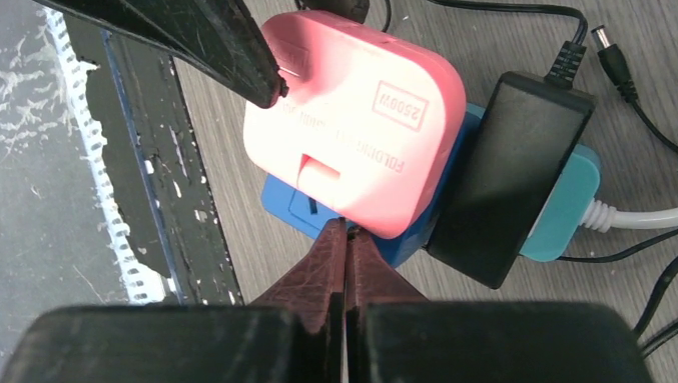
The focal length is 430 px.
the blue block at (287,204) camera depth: 6.2 inches
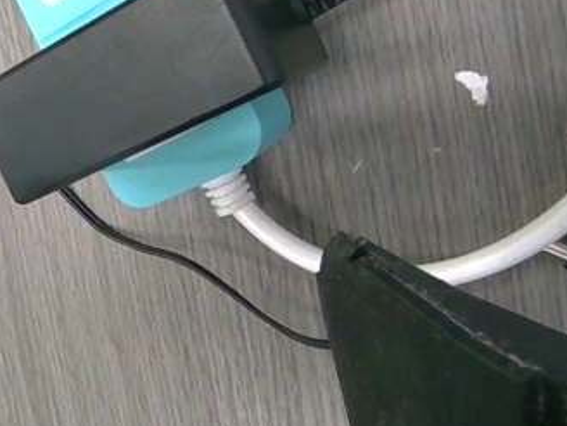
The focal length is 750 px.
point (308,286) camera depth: 9.2 inches
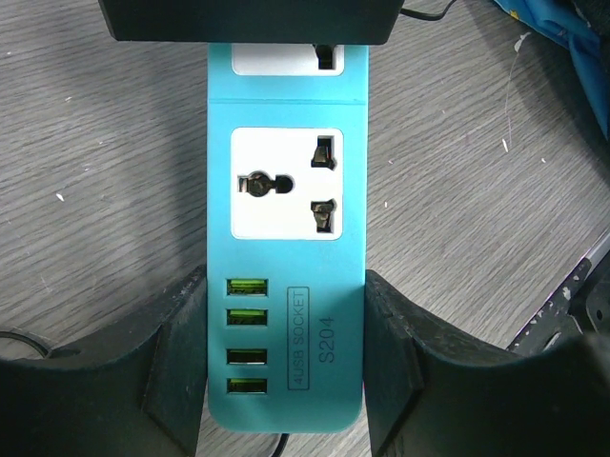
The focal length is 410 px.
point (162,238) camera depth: 6.1 inches
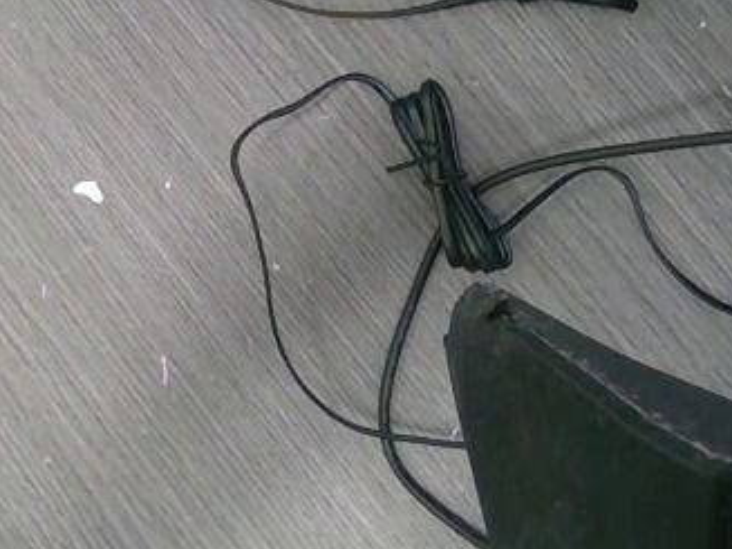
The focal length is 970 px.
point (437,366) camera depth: 12.7 inches
